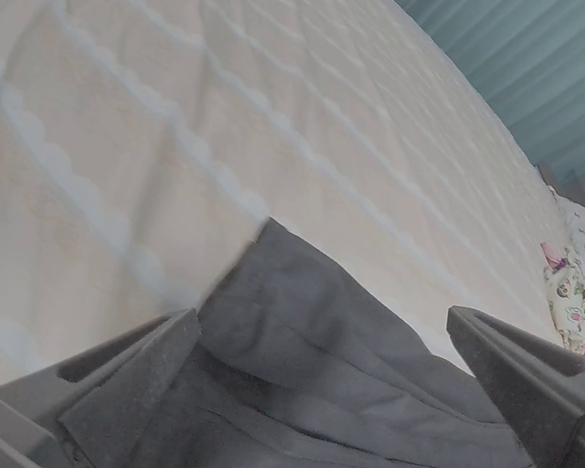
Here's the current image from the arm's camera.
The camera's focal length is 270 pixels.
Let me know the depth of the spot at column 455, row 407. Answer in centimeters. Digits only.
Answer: 22.0
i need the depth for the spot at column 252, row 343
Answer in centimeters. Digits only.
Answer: 15.5
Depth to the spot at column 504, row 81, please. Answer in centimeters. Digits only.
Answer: 104.5
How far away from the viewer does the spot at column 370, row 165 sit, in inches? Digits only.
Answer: 10.8
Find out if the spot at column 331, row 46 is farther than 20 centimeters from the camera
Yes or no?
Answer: Yes
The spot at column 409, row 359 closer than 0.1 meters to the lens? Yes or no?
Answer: No
